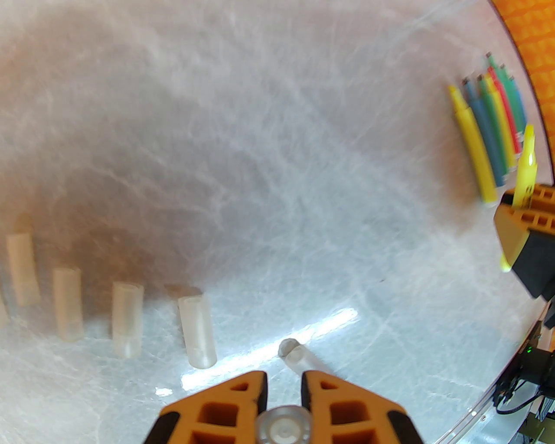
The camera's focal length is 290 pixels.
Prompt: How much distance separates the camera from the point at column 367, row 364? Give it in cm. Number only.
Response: 18.5

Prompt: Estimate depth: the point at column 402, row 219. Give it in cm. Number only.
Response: 18.8

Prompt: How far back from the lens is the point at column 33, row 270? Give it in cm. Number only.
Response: 10.8

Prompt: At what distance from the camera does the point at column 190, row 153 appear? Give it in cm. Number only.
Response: 13.8

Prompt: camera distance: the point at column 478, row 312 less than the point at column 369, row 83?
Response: No.

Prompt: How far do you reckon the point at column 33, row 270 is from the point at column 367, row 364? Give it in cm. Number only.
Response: 21.9

